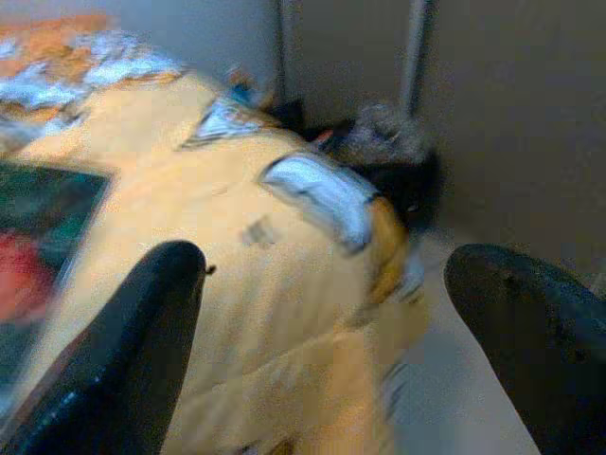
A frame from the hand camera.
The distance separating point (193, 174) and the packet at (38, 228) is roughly one hundred thirty-seven millimetres.
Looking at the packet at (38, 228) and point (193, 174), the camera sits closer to the packet at (38, 228).
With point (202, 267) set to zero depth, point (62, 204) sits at two hundred thirty-four millimetres.
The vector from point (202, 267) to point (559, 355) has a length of seventy-eight millimetres.
